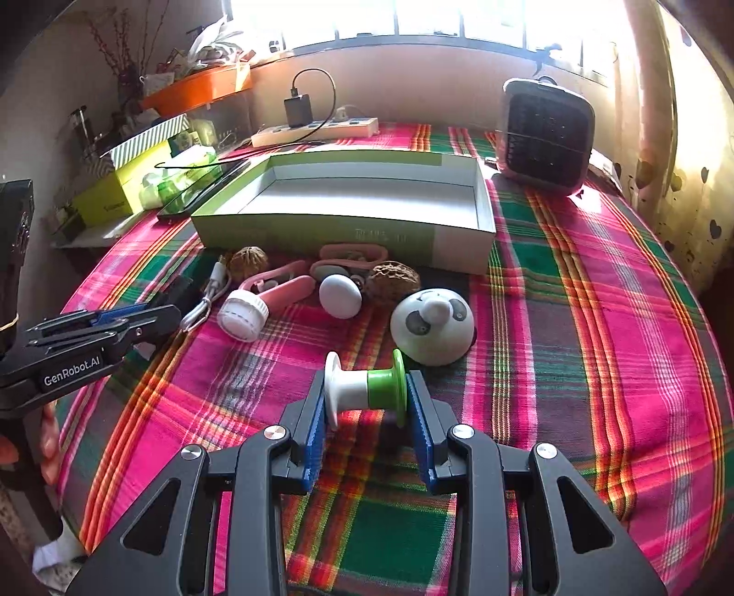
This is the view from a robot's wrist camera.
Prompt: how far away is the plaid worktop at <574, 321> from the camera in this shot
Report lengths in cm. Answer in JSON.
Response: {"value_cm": 14.6}

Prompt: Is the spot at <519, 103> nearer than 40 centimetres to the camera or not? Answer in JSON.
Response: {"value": true}

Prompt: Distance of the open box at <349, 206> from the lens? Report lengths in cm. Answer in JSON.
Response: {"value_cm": 24.8}

